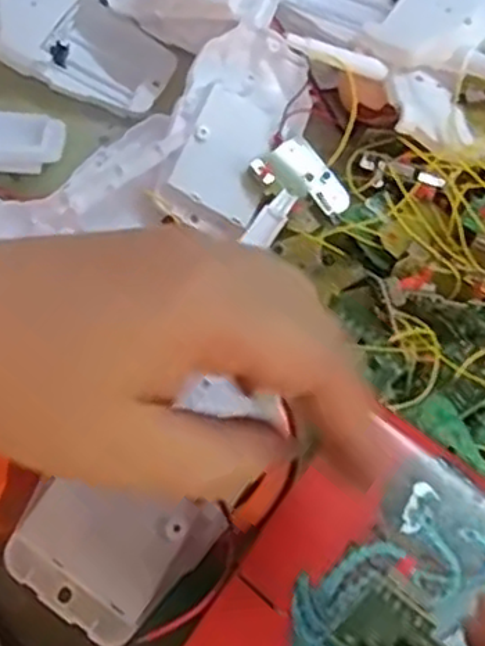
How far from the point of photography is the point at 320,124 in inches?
17.20

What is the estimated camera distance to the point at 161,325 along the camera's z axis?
19.3 cm

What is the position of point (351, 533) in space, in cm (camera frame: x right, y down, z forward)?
(3.3, 6.2, 27.0)

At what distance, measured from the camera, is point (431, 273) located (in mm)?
373

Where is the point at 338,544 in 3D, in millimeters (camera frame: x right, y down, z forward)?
(29, 64, 269)

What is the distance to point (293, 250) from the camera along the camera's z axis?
1.212 ft

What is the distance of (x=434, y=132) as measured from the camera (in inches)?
14.94

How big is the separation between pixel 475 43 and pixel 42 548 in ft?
0.94

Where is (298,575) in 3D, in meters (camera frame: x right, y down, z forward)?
(0.016, 0.072, 0.263)

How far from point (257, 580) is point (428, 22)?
26.3 cm

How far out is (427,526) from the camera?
27.4cm

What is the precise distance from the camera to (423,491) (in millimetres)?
278

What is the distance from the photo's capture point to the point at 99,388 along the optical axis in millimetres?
201

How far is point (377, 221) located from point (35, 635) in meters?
0.22

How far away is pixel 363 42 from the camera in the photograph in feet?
1.26
